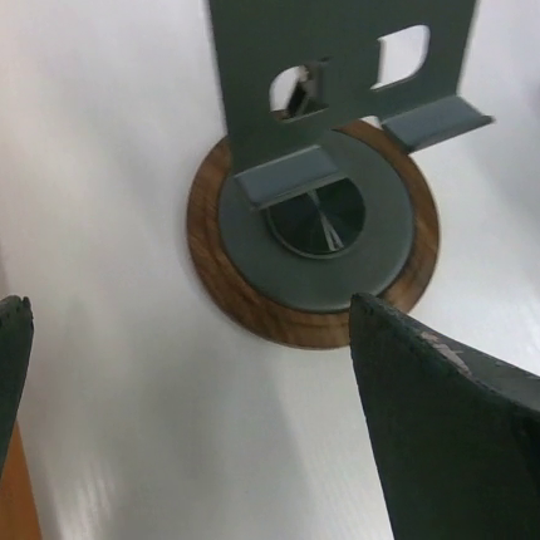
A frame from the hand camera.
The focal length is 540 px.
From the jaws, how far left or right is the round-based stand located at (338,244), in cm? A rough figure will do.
right 5

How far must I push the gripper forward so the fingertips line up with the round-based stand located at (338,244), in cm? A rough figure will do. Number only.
4

